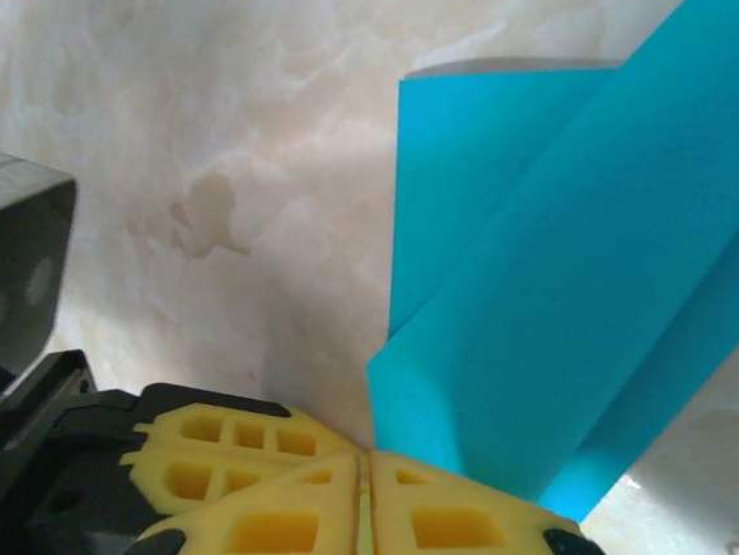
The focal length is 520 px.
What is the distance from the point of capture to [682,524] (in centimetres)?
8.9

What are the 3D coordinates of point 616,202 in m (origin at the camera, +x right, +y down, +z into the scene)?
(0.038, -0.012, 0.080)

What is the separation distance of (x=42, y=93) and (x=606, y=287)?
26.2 cm

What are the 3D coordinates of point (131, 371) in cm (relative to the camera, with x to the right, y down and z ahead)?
(-10.7, 4.2, 22.9)

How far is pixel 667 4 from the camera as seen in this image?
77 mm

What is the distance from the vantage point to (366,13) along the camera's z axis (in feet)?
0.37

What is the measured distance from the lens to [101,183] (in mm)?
214

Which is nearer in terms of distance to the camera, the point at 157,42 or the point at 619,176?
the point at 619,176

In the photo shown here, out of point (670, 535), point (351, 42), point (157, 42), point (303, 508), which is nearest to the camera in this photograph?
point (303, 508)

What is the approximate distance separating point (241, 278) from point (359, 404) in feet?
0.18

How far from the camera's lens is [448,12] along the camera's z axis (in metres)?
0.10

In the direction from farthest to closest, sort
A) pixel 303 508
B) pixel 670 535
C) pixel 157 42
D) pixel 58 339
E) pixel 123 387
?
pixel 58 339, pixel 123 387, pixel 157 42, pixel 670 535, pixel 303 508

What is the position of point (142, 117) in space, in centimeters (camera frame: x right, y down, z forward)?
(-8.1, -5.7, 18.3)

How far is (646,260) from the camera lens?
7.9cm

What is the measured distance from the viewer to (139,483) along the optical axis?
0.346 ft

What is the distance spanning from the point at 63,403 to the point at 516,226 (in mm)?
115

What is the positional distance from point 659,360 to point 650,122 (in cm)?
3.7

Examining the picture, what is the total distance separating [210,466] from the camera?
114mm

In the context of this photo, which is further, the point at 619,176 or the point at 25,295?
the point at 25,295

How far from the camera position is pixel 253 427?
133 millimetres

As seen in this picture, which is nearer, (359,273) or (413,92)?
(413,92)

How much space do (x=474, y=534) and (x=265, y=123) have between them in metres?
0.11
